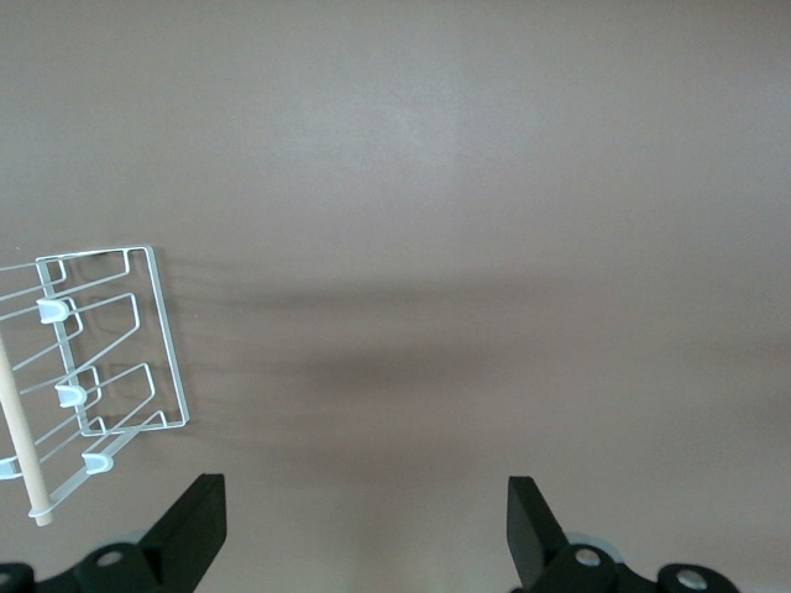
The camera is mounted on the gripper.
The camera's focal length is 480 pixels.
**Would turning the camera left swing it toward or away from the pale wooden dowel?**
Toward

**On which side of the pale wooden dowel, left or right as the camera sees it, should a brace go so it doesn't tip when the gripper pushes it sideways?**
Left

